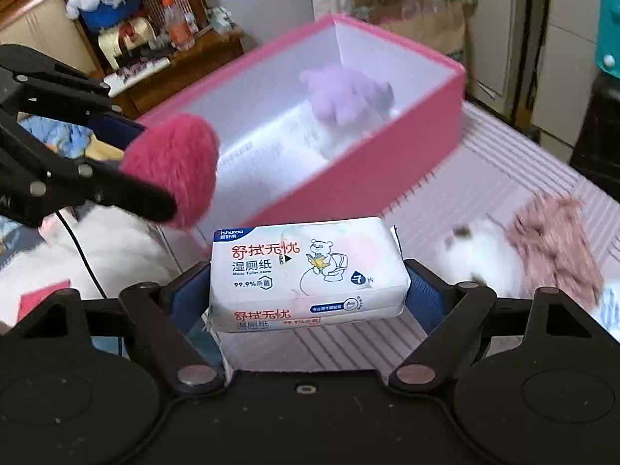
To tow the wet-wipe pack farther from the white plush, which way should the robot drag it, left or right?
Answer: left
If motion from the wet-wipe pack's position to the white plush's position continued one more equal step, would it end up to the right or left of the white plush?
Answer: right
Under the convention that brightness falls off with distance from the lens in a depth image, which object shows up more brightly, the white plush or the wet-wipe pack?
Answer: the wet-wipe pack
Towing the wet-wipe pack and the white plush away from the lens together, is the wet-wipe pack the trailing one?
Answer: yes
